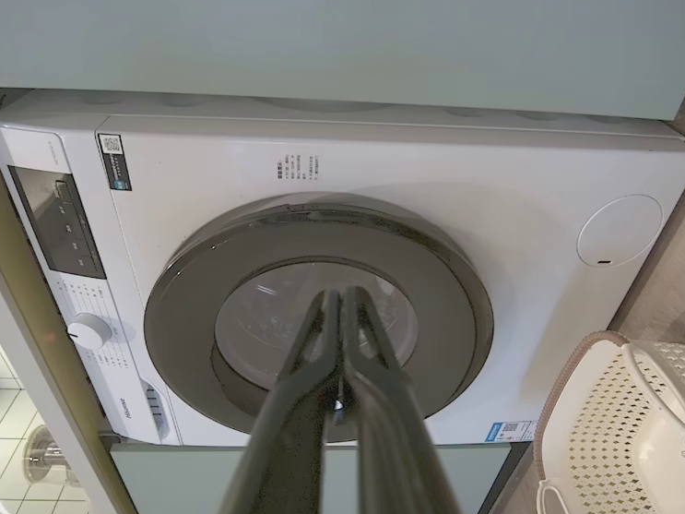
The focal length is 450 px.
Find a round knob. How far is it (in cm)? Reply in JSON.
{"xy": [91, 332], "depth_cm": 64.6}
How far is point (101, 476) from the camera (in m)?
0.860
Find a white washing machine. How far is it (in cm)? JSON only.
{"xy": [214, 206], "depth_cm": 53.5}
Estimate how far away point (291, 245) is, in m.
0.542
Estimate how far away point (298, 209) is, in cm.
51.2
